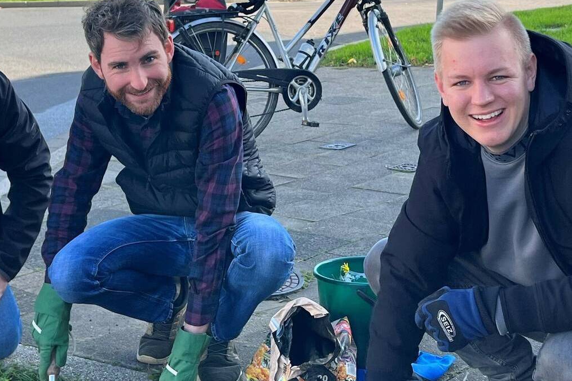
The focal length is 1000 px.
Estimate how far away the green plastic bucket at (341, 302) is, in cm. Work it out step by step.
Opposite edges: (333, 258), (364, 368)
Actual size ~ 36.9 cm
Size in pixels = sqrt((364 - 333)**2 + (368 - 258)**2) = 114 px
Depth = focal length * actual size / size in pixels = 1000 * 36.9 / 114 = 323.7 cm
